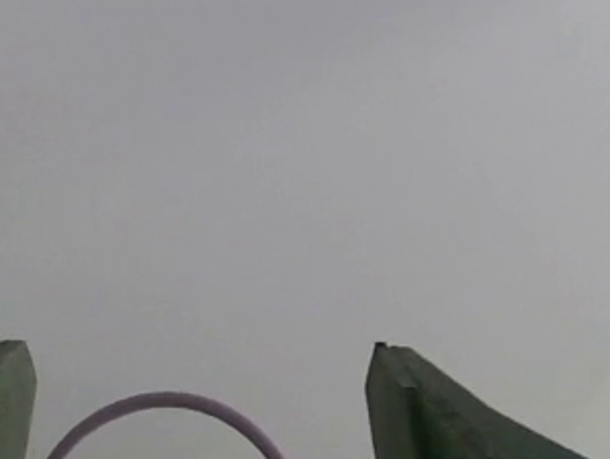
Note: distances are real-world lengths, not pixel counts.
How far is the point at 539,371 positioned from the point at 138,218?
0.37m

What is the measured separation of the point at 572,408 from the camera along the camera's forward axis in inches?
28.62

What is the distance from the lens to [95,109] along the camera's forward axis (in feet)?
2.12

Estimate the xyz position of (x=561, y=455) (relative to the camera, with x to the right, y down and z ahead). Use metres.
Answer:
(0.029, 0.026, 0.093)

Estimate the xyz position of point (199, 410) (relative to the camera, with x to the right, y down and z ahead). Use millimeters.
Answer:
(-92, 158, 690)

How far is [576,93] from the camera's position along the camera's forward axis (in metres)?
0.69

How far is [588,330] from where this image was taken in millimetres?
717

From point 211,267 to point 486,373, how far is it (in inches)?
10.15

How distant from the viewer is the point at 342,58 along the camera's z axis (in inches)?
26.08

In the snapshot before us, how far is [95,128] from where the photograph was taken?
64.9cm

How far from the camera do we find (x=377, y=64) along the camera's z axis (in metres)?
0.67

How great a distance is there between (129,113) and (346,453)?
0.35 meters

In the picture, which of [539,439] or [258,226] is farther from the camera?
[258,226]

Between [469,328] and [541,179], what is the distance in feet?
0.46

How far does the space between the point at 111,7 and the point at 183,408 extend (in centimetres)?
34.2

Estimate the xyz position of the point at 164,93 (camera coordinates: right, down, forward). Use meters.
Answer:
(-0.115, -0.111, 0.653)

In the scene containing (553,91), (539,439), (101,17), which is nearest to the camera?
(539,439)

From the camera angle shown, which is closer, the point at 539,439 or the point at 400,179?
the point at 539,439

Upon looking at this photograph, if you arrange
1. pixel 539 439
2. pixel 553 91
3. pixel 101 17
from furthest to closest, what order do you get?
pixel 553 91 > pixel 101 17 > pixel 539 439

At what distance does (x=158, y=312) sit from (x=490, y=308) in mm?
285

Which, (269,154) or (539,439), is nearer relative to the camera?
(539,439)

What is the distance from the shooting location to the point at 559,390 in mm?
723

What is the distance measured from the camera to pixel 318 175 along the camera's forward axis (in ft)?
2.21
